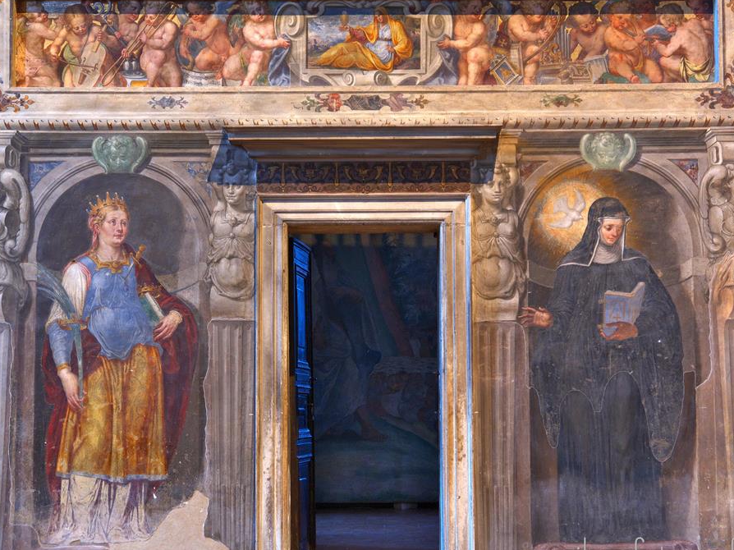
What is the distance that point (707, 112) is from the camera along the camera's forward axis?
777cm

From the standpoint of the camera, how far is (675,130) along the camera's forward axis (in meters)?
7.77

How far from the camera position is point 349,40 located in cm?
793

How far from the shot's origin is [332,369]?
13876 millimetres

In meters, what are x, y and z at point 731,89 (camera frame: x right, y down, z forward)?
(2.76, -1.40, 7.78)

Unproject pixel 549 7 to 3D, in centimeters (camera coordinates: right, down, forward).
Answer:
(141, -206, 794)

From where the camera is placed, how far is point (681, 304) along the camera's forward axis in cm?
773

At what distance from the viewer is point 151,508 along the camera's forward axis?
25.0ft

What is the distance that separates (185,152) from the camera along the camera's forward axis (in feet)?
25.7

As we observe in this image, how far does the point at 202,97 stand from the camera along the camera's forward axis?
7.85 metres

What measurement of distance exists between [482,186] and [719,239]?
5.97 ft

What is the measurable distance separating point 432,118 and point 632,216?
1.69 meters

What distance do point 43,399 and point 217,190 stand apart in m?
2.03

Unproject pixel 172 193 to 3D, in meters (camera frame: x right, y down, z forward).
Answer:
(-1.48, -0.62, 7.86)

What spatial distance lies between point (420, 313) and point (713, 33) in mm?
6770

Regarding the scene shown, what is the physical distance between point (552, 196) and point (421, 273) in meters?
6.22

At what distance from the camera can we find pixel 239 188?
7.79m

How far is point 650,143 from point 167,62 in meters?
3.74
